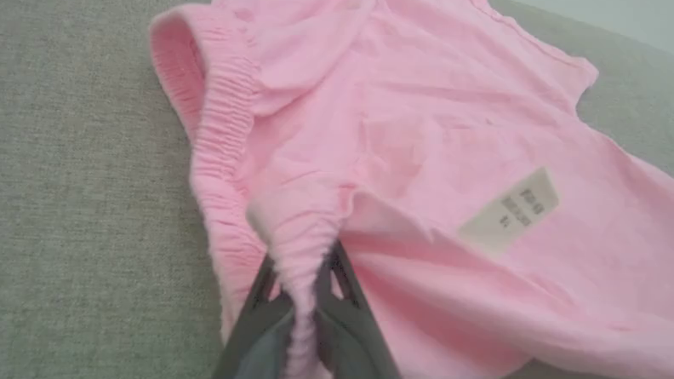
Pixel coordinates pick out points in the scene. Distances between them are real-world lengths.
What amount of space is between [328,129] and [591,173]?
0.15 metres

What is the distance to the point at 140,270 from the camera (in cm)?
13.3

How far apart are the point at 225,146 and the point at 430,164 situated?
0.320ft

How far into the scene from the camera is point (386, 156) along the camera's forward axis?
0.20 metres

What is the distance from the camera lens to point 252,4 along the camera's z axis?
0.23 metres

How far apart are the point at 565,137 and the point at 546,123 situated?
13 mm

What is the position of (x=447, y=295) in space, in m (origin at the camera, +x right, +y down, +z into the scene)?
(0.036, 0.035, 0.140)

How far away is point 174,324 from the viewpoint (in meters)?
0.13

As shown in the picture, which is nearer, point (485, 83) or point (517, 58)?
point (485, 83)

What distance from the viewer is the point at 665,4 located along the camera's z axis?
1.39 meters

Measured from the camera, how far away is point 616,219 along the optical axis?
22.3 cm

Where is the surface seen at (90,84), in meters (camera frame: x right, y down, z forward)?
(-0.106, -0.046, 0.171)

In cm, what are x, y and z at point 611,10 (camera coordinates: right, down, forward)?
(82.8, -54.1, 136.0)

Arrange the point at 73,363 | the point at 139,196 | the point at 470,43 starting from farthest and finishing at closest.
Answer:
the point at 470,43 → the point at 139,196 → the point at 73,363

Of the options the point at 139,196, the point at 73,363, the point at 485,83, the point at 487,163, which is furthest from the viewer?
the point at 485,83

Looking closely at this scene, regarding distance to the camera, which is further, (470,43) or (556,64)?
(556,64)

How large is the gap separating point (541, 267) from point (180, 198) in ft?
0.49

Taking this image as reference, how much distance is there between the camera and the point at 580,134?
10.68 inches

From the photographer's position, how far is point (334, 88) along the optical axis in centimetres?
21.2

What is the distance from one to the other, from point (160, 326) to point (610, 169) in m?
0.25

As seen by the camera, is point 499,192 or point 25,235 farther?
point 499,192

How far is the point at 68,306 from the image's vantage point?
11.8cm

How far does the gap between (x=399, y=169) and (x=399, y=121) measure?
0.106 feet
